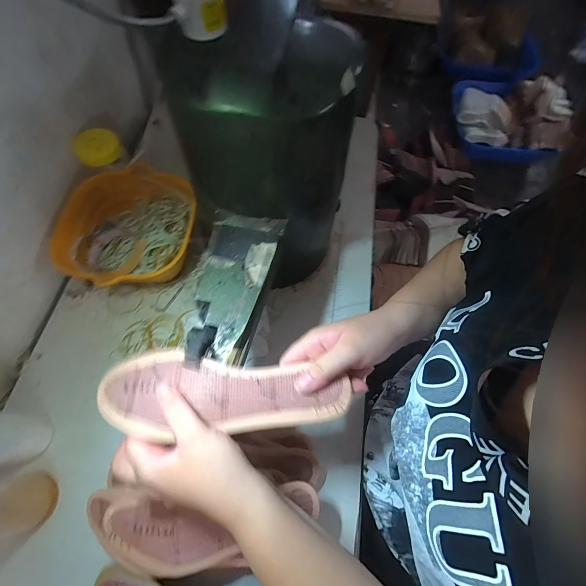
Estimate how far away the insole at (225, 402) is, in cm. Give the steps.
Edges: (97, 395), (351, 395)
Real size ≈ 23.7 cm
Size in pixels = 351 − 97 = 254 px
Focal length ≈ 300 px
Depth = focal length × real size / size in pixels = 300 × 23.7 / 254 = 28.0 cm
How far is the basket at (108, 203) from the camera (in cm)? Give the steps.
Edges: (55, 224), (194, 224)
Real size ≈ 23.6 cm
Size in pixels = 194 − 55 = 139 px
Depth = focal length × real size / size in pixels = 300 × 23.6 / 139 = 50.9 cm
